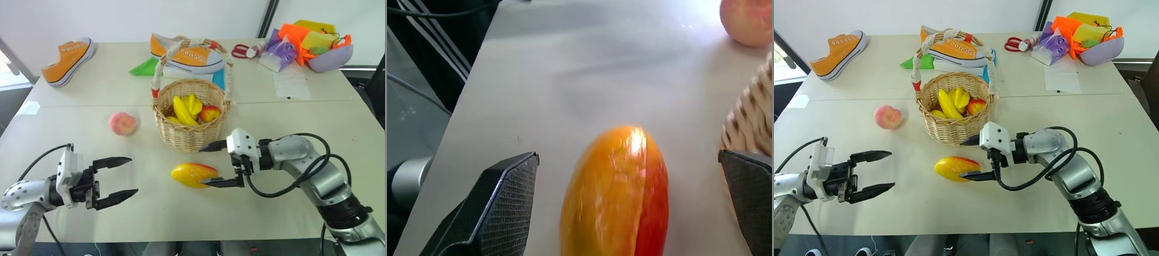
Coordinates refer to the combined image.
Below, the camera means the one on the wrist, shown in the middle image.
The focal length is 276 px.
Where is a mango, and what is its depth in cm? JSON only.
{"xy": [617, 220], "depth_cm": 11.5}
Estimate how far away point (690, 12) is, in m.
0.335
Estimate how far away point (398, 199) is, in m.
0.285
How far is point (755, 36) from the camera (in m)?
0.263
